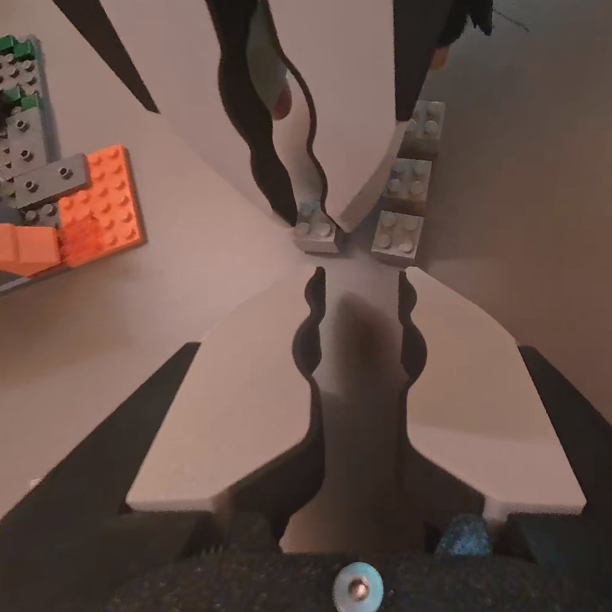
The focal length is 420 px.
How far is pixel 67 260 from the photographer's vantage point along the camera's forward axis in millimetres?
186

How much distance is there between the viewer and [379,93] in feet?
0.318

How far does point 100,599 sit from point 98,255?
0.154m

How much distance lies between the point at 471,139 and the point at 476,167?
0.041ft

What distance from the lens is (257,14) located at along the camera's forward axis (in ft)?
0.412

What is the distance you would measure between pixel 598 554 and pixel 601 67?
0.178 metres

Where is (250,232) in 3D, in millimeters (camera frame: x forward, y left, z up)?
(174, 20, 31)

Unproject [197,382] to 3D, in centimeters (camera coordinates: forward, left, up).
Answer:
(8.6, 2.0, -1.4)

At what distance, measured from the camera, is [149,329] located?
176 mm

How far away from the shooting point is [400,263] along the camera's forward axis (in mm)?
150

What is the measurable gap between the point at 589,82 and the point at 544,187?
0.049 meters

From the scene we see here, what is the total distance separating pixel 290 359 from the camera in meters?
0.090

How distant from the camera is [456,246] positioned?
149mm

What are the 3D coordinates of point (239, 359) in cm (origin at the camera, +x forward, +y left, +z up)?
(9.1, 1.3, -1.1)

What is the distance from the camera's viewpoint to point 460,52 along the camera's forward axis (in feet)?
0.544

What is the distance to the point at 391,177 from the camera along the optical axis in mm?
152
